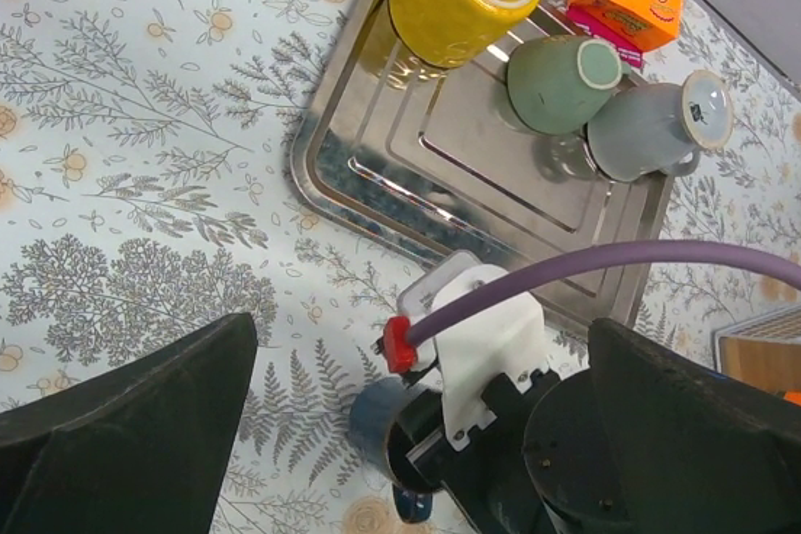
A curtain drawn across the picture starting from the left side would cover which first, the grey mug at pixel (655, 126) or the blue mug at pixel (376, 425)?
The blue mug
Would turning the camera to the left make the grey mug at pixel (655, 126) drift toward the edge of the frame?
Yes
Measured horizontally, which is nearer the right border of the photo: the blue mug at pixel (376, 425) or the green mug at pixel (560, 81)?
The green mug
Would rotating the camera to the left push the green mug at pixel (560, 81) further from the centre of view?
Yes
